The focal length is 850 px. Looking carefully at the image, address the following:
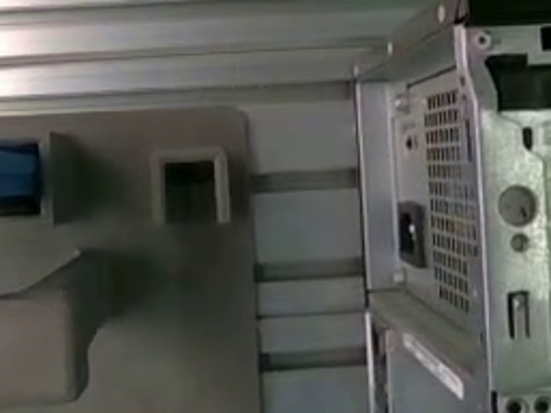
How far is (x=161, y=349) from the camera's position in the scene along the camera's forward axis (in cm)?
37.5

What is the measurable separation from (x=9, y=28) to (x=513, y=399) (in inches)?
10.55

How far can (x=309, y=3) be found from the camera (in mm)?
379

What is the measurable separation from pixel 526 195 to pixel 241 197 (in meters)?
0.182

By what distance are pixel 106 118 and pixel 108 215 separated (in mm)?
43

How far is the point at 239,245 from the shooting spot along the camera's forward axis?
1.235 ft

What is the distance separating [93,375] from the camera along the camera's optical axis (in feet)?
1.222

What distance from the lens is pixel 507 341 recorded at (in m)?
0.213

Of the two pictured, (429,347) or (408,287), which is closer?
(429,347)

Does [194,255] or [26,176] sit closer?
[26,176]

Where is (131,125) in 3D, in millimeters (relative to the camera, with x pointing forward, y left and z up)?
(372, 64, 36)

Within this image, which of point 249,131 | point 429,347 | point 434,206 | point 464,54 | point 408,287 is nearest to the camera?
point 464,54

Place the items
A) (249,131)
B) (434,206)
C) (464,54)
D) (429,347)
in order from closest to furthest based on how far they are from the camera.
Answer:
(464,54) → (429,347) → (434,206) → (249,131)

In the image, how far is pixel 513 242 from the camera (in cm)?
21.2

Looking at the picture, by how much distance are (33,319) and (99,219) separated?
0.141 metres

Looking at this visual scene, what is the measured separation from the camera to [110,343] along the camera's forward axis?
0.373 m

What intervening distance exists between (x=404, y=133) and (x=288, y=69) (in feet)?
0.207

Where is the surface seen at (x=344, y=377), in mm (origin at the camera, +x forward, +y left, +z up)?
(387, -30, -76)

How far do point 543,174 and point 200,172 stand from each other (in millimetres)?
169

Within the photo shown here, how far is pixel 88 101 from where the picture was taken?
374 millimetres

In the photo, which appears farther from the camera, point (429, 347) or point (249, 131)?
point (249, 131)

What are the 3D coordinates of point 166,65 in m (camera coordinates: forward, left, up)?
(0.376, 0.049, 0.064)

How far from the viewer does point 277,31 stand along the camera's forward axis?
1.242 ft
